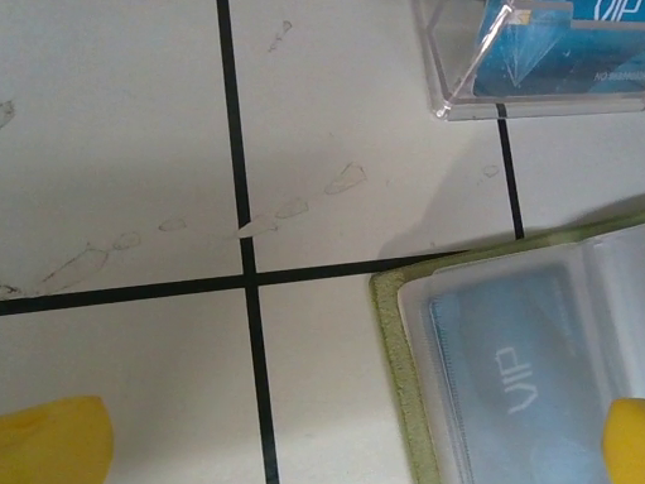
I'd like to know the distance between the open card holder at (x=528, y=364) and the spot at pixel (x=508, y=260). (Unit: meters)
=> 0.035 meters
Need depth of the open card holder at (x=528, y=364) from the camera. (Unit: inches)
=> 6.3 inches
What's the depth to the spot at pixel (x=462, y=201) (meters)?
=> 0.176 meters
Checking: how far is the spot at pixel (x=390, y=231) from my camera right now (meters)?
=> 0.166 meters
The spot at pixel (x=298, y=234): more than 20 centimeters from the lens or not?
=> Nope
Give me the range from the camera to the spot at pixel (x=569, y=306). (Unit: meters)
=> 0.168 meters
